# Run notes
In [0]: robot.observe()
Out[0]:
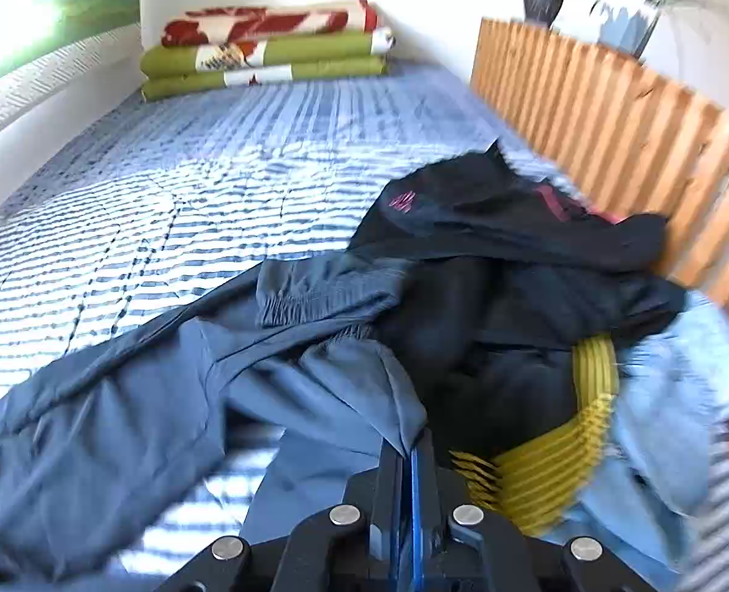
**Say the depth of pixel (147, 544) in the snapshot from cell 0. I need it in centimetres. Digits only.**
18.7

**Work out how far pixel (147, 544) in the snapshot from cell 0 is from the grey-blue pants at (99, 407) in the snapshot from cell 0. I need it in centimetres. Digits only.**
11.0

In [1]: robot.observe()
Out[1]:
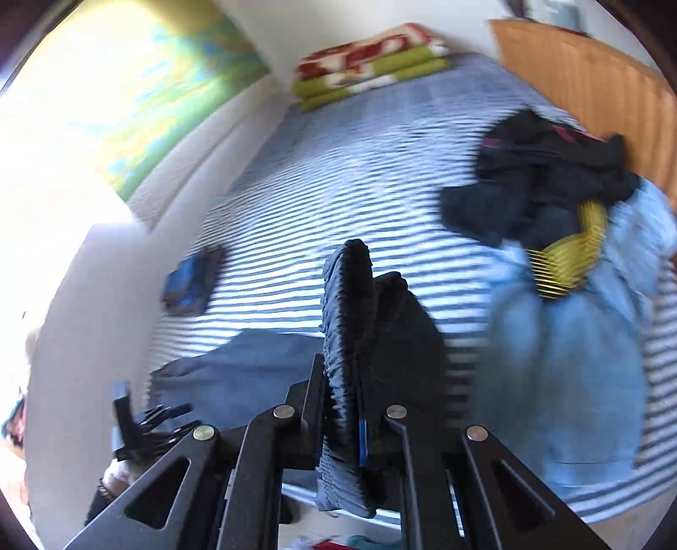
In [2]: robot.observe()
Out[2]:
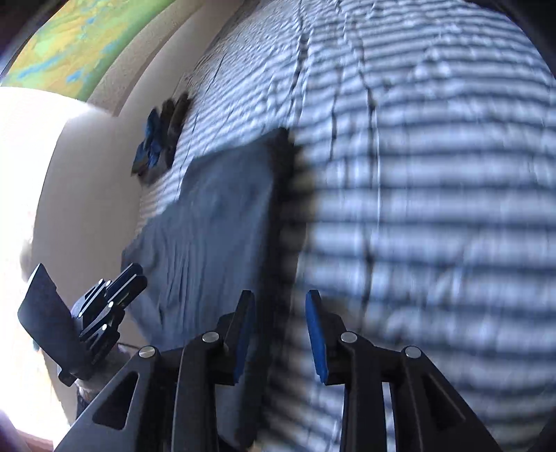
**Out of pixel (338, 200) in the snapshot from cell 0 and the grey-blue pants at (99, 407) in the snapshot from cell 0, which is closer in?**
grey-blue pants at (99, 407) in the snapshot from cell 0

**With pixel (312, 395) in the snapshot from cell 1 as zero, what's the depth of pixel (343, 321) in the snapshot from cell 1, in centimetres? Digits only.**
2.1

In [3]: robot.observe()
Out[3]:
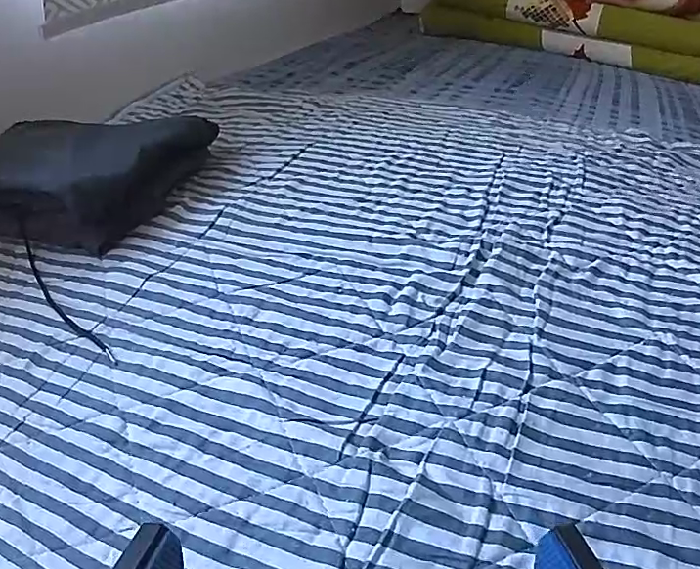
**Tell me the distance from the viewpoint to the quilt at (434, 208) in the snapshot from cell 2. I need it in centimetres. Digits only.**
9.0

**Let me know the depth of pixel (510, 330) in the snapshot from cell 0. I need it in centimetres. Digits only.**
25.6

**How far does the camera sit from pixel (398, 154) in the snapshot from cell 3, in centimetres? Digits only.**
73.7

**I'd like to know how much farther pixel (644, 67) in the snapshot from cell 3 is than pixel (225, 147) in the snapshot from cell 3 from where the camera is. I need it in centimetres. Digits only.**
41.1

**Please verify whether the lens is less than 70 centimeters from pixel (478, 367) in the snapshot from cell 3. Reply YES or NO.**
YES

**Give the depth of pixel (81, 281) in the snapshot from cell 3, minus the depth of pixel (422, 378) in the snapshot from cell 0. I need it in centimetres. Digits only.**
30.8

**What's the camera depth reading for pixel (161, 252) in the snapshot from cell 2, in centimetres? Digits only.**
30.2

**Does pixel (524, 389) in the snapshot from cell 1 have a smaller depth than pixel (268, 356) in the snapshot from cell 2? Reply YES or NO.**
NO

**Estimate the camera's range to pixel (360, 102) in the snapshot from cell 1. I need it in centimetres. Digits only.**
95.6

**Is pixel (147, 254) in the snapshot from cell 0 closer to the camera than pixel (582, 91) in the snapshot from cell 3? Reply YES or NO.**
YES

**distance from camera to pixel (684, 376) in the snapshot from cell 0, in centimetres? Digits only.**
24.5

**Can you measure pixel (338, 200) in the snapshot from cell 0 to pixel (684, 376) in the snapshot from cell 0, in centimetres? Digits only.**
45.3

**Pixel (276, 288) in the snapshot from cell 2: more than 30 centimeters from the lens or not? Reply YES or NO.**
NO

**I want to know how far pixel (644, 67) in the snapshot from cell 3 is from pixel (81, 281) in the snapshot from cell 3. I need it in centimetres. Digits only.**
125.2

